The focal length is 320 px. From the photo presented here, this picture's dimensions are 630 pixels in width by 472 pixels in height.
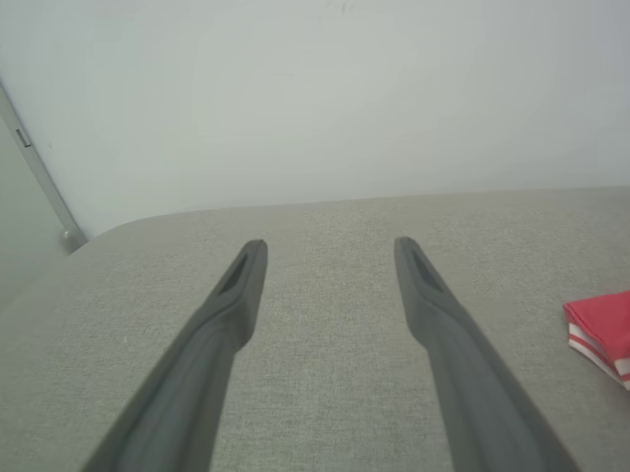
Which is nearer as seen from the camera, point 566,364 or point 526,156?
point 566,364

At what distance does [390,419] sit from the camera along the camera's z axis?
19.2cm

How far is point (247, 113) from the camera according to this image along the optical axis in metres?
0.597

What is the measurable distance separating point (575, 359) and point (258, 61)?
582 millimetres

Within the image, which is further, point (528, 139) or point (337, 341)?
point (528, 139)

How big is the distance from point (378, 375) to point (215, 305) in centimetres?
16.7

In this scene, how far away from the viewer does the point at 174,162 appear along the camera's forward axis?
2.215 feet

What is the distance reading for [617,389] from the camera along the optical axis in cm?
17.9

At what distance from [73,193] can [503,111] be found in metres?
0.911

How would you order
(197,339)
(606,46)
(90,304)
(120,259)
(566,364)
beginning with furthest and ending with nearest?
1. (606,46)
2. (120,259)
3. (90,304)
4. (566,364)
5. (197,339)

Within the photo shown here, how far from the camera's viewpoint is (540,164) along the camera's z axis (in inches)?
22.47

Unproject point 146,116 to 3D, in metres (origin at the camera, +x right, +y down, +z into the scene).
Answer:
(-0.317, -0.227, 0.626)

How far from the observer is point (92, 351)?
0.906 feet

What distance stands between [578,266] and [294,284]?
262mm

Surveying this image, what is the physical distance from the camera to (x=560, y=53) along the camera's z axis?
0.469 metres

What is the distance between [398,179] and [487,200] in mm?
238

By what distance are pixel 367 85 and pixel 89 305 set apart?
499mm

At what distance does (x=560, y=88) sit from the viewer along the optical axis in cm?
49.6

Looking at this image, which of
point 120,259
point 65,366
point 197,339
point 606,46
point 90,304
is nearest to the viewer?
point 197,339

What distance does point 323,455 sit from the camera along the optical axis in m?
0.183

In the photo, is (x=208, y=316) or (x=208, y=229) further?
(x=208, y=229)

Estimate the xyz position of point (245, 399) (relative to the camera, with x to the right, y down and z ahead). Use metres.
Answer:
(-0.045, 0.108, 0.218)

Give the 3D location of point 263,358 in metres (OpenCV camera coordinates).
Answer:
(-0.037, 0.089, 0.242)
